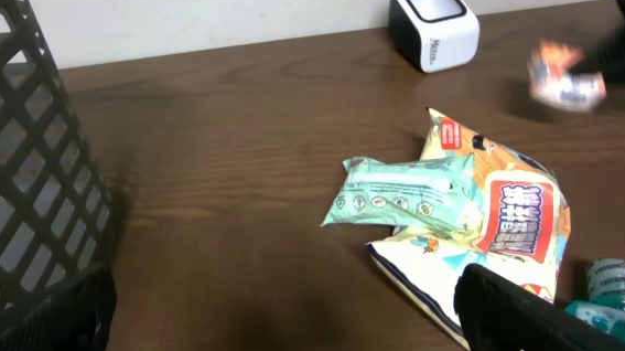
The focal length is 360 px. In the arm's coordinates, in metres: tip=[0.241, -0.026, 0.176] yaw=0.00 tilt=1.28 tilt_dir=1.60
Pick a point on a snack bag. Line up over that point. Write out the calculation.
Snack bag: at (516, 244)
Spot straight below the gripper: below the image
Error right in the image: about 0.157 m
Error up in the image: about 0.098 m
Image right, in the arm's axes = (cos(yaw), sin(yaw)) = (cos(0.00), sin(0.00)) = (1.000, 0.000)
Image up, in the arm's axes = (-sin(yaw), cos(yaw)) = (0.000, 1.000)
Move = error right * image right + error up * image up = 0.157 * (1.000, 0.000) + 0.098 * (0.000, 1.000) = (0.157, 0.098) m
New position = tip + move = (0.241, -0.026) + (0.157, 0.098) = (0.398, 0.072) m
Length of the move = sqrt(0.157^2 + 0.098^2) = 0.185 m
Lined up already (within 0.02 m)? 0.185 >= 0.02, so no
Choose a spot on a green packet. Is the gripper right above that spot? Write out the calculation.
Green packet: at (416, 193)
Spot straight below the gripper: below the image
Error right in the image: about 0.096 m
Error up in the image: about 0.142 m
Image right, in the arm's axes = (cos(yaw), sin(yaw)) = (cos(0.00), sin(0.00)) = (1.000, 0.000)
Image up, in the arm's axes = (-sin(yaw), cos(yaw)) = (0.000, 1.000)
Move = error right * image right + error up * image up = 0.096 * (1.000, 0.000) + 0.142 * (0.000, 1.000) = (0.096, 0.142) m
New position = tip + move = (0.241, -0.026) + (0.096, 0.142) = (0.337, 0.116) m
Length of the move = sqrt(0.096^2 + 0.142^2) = 0.171 m
Lined up (within 0.02 m)? 0.171 >= 0.02, so no
